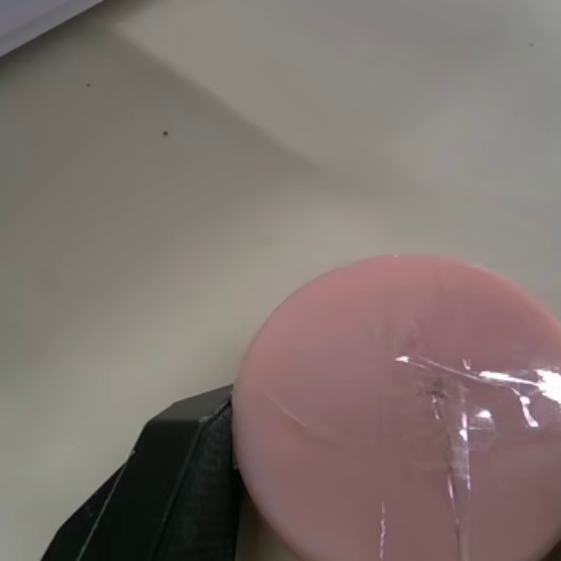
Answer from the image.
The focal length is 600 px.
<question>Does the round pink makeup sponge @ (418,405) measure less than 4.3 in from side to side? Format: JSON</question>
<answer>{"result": true}</answer>
